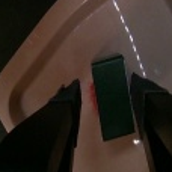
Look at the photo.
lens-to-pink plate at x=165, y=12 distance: 167 mm.
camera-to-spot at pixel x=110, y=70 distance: 136 mm.
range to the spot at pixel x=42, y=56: 166 mm.
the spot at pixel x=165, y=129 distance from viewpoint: 93 mm.
